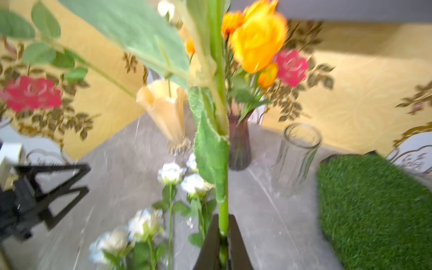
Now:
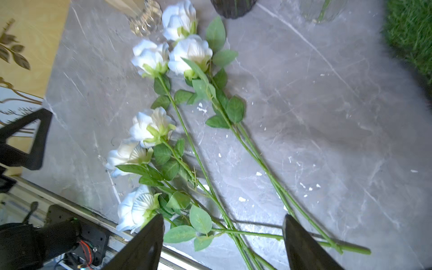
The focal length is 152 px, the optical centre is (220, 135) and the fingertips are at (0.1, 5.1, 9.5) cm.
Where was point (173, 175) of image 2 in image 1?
out of view
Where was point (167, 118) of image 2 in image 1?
[161, 220]
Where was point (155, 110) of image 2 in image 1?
[156, 211]
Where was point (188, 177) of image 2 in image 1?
out of view
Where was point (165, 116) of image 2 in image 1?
[160, 218]
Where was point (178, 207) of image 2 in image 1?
out of view
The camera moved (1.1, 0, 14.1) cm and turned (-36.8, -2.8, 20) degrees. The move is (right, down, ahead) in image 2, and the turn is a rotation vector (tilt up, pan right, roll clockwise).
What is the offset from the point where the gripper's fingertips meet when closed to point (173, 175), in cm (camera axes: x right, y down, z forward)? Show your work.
Same point in image 1: out of view, so can't triangulate
Depth by eye ≈ 28.7 cm
Right of the camera ≈ -9.0 cm
Down from the camera ≈ 7.1 cm
Offset = (right, down, depth) - fingertips = (-9.0, 7.1, 28.7) - (0.1, 5.1, 9.5) = (-9.1, 2.0, 19.2) cm
Is that point where the fingertips would close? no
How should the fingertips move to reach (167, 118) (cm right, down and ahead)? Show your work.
Same point in image 1: (161, 220)
Lens distortion: small, but non-square pixels can throw off triangulation
Depth by eye ≈ 32.4 cm
Right of the camera = (x - centre x) * depth / focal length = (167 - 220) * 32.4 / 152 = -11.3 cm
Down from the camera = (y - centre y) * depth / focal length = (118 - 135) * 32.4 / 152 = -3.6 cm
Offset = (right, down, depth) - fingertips = (-11.3, -3.6, 32.4) - (0.1, 5.1, 9.5) = (-11.4, -8.7, 22.9) cm
Is that point where the fingertips would close? no
